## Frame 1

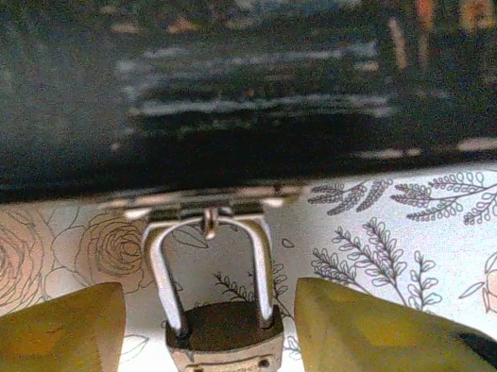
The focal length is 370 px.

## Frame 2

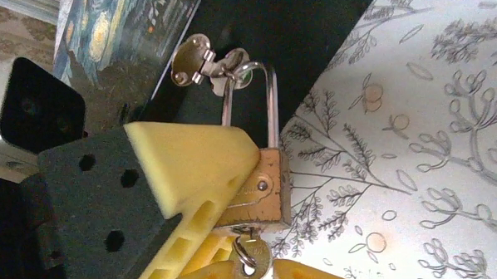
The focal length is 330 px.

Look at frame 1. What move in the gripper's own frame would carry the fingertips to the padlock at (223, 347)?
0.003 metres to the right, then 0.015 metres down, then 0.003 metres back.
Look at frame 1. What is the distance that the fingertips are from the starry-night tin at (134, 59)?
0.072 metres.
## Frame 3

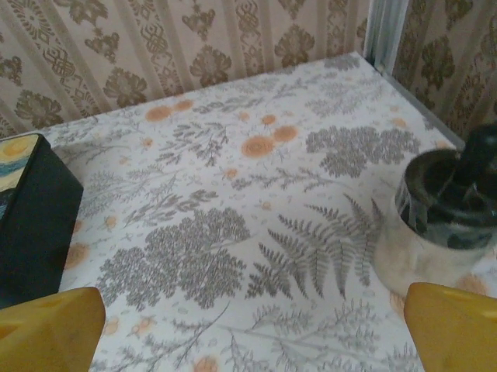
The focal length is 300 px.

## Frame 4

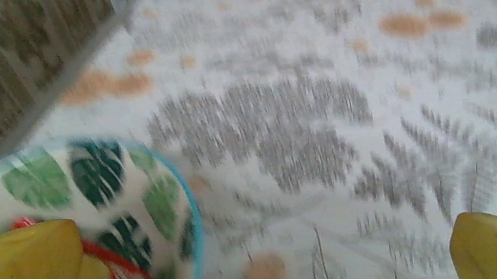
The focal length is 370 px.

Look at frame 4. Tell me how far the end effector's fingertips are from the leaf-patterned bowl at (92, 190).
0.122 metres.
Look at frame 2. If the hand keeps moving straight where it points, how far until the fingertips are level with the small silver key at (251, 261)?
0.011 metres.
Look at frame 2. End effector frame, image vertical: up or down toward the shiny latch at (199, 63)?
Up.
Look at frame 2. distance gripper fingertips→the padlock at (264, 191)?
0.026 metres.
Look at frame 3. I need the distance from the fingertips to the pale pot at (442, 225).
0.130 metres.
